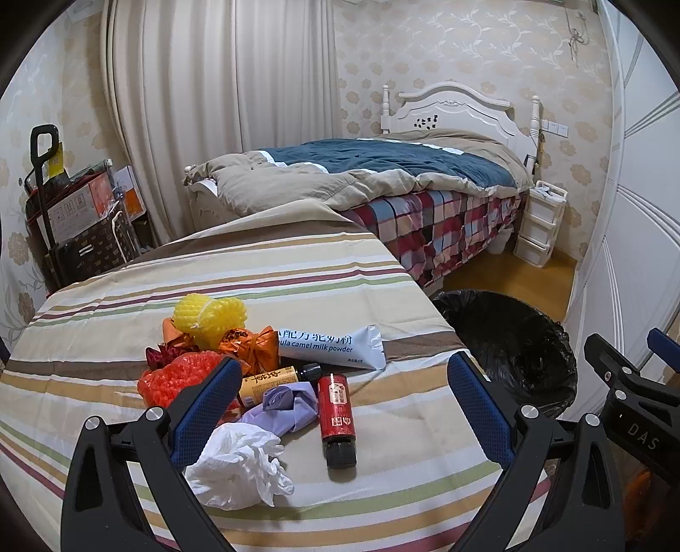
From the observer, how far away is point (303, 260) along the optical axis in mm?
370

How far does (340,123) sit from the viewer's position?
2.32 meters

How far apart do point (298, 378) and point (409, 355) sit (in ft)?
0.34

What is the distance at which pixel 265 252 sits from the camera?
394 mm

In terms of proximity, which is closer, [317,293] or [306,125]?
[317,293]

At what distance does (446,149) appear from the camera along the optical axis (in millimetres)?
1500

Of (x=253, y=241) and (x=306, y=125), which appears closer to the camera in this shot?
(x=253, y=241)

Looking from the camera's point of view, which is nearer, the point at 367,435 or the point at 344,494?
the point at 344,494

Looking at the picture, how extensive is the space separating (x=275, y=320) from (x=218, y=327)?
0.255 feet

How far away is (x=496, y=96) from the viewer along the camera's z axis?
1.41 m

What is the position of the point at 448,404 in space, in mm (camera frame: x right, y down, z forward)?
(86, 97, 183)

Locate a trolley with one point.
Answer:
[72,212]

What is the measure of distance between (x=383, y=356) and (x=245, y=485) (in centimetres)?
15.5

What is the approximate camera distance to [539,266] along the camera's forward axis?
149.6 centimetres

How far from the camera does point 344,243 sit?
0.41 m

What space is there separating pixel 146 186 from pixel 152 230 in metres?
0.34

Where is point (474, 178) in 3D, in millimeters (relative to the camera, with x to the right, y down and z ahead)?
(560, -450, 930)

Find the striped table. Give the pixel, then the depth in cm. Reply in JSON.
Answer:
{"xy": [298, 263], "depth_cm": 36.6}

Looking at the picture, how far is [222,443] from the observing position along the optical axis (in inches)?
4.54
